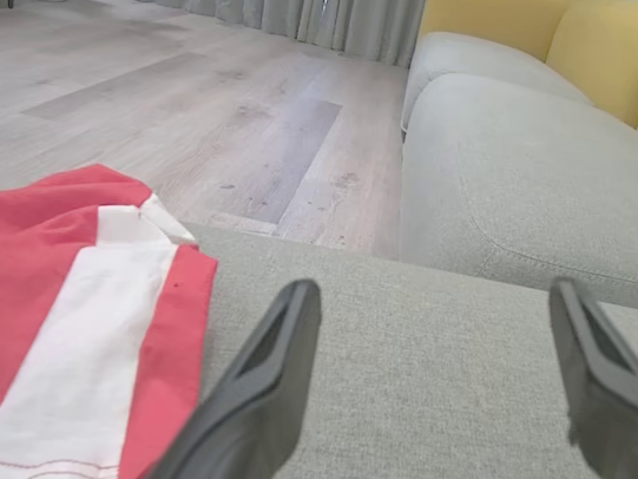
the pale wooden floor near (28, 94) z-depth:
173.1 cm
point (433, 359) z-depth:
30.1 cm
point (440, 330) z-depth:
33.1 cm
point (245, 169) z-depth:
154.1 cm
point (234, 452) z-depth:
7.3 cm
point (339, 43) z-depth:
352.9 cm
